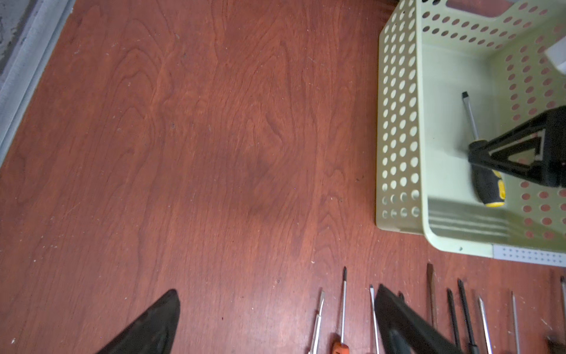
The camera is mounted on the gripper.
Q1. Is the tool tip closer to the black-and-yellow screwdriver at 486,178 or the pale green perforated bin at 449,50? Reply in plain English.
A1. The black-and-yellow screwdriver sits closer.

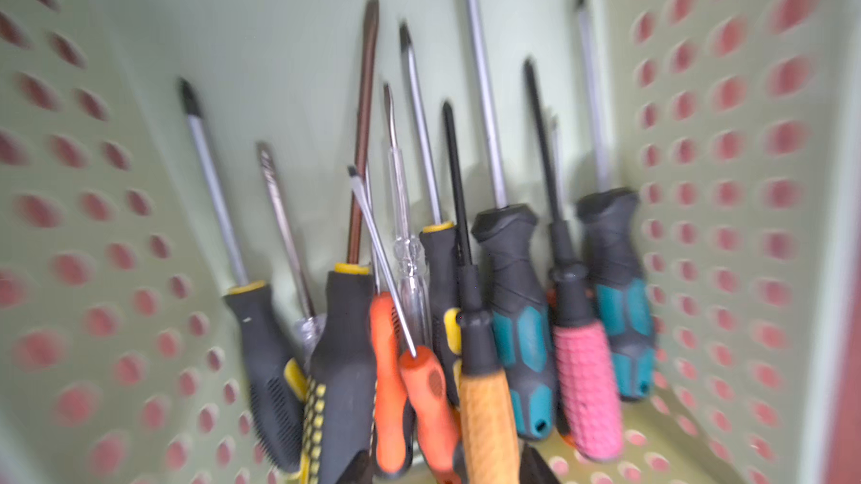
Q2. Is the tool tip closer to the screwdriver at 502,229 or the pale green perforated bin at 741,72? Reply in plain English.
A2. The screwdriver sits closer.

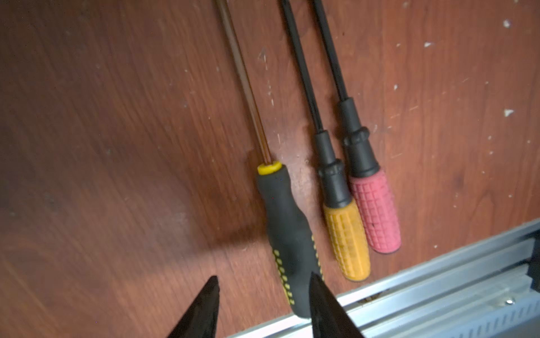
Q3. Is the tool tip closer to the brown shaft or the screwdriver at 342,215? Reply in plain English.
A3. The screwdriver sits closer.

